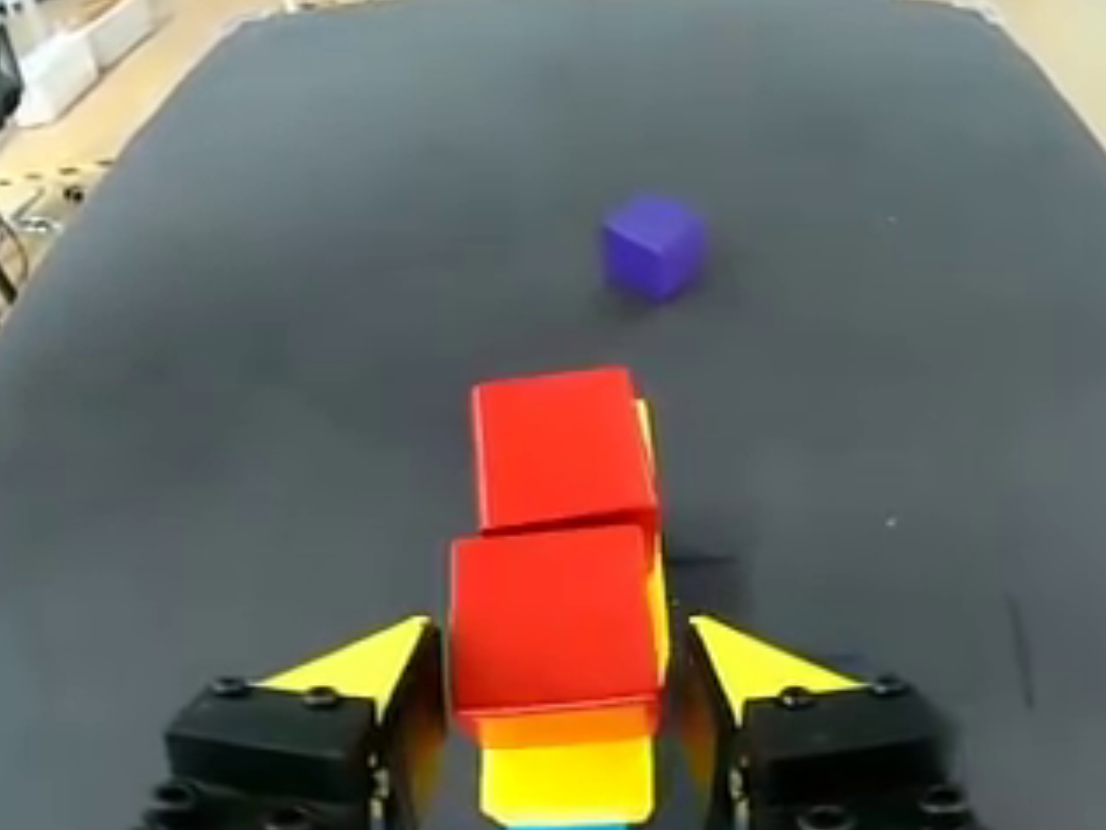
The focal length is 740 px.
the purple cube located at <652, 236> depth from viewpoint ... 30 cm
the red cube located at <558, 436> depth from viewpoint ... 13 cm
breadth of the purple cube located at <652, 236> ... 4 cm
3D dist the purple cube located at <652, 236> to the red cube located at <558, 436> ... 19 cm
